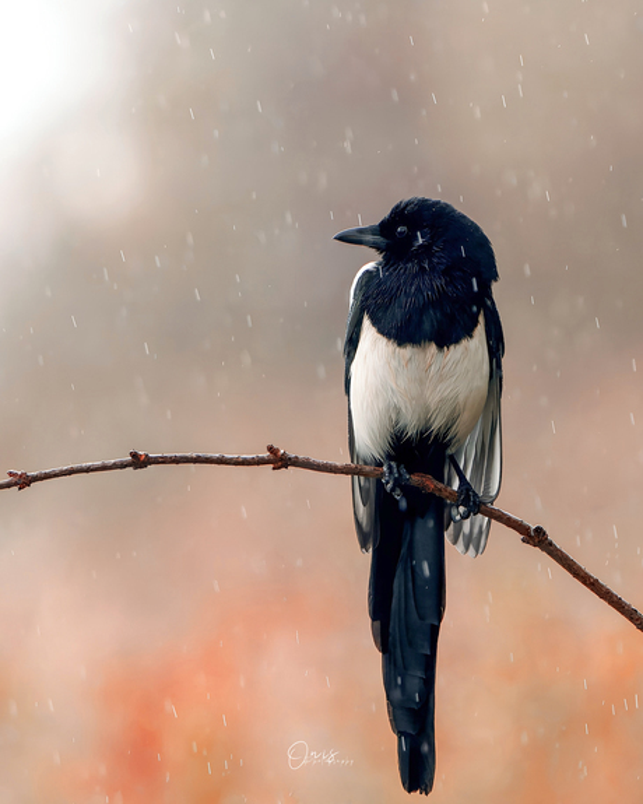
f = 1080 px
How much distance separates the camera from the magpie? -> 77.4 cm.
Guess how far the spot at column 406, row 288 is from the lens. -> 74.1 cm.
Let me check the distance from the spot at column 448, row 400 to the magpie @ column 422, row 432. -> 3.9 cm.
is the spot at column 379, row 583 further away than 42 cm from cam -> Yes.
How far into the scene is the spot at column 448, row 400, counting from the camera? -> 74.6 cm.
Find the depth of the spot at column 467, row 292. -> 73.9 cm.
